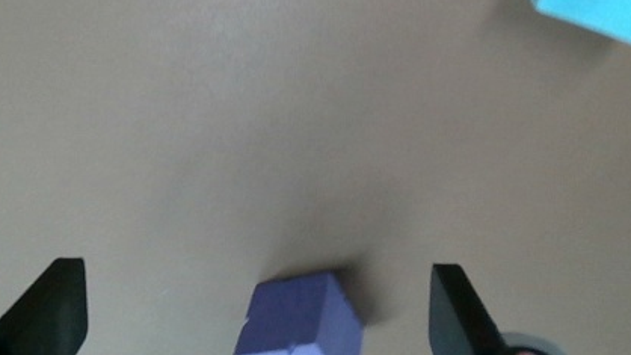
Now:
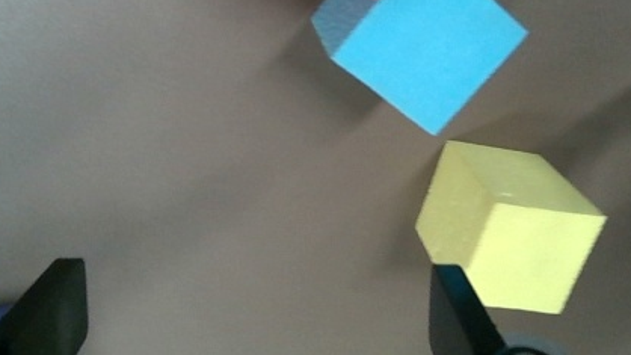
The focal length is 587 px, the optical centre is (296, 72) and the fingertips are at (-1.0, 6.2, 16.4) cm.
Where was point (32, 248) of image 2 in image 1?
[321, 227]
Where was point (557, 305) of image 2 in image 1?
out of view
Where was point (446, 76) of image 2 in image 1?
out of view
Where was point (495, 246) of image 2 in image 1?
out of view
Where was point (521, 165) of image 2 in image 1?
out of view
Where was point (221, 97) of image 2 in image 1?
[445, 65]
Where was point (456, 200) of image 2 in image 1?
out of view
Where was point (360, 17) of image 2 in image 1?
out of view
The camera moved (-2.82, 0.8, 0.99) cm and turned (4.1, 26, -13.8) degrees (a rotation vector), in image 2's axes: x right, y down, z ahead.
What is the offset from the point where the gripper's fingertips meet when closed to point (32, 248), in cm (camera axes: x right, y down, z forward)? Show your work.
Match in image 1: (321, 227)
Lens distortion: small
Without the rotation = (321, 227) rotated by (-4.1, -26, 13.8) degrees = (-11, 259)
Parallax in x = -11 - 32 = -43 px
Pixels from centre = -11 - 296 = -307 px
Depth = (focal length · move right - pixels from centre · move ahead) / parallax = (587 · (-2.82) - (-307) · 0.99) / (-43) = (-1655.34 - (-303.93)) / (-43) = -1351.41 / (-43) = 31.4 cm
Right of the camera = (x - centre x) · depth / focal length = (32 - 296) · 31.4 / 587 = -14.1 cm
Down from the camera = (y - centre y) · depth / focal length = (248 - 72) · 31.4 / 587 = 9.4 cm
Offset = (right, down, depth) - fingertips = (-14.1, 9.4, 31.4) - (-1.0, 6.2, 16.4) = (-13.1, 3.2, 15.0) cm
Between the fingers? no
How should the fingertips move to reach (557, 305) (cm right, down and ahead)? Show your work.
Match in image 1: out of view, so can't triangulate
Estimated depth ≈ 29.6 cm
Right of the camera ≈ 13.3 cm
Down from the camera ≈ 11.9 cm
Offset = (right, down, depth) - fingertips = (13.3, 11.9, 29.6) - (-1.0, 6.2, 16.4) = (14.3, 5.7, 13.2) cm
Between the fingers? no
